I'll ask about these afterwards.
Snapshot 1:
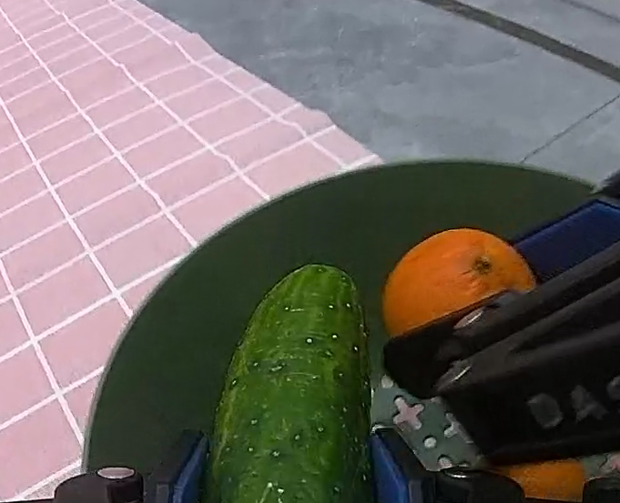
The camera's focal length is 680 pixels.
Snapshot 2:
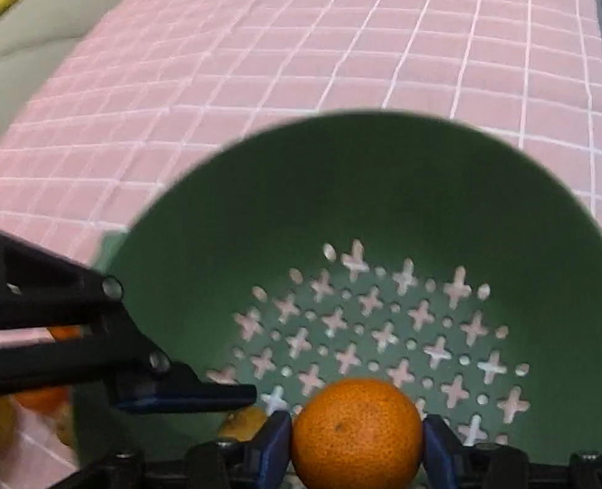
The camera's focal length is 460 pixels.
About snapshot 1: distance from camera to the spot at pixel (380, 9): 1.463 meters
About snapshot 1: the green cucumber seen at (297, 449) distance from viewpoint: 0.118 meters
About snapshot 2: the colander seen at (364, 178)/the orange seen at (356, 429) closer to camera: The orange
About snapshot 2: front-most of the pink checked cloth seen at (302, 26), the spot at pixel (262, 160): The spot at pixel (262, 160)
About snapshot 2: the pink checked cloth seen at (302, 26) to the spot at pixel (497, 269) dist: 0.311 meters
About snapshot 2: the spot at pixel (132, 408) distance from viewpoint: 0.116 meters
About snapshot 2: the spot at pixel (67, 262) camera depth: 0.116 meters
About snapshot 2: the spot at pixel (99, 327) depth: 0.118 meters
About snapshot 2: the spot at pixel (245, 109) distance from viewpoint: 0.339 meters
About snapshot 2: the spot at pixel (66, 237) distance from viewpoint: 0.320 meters
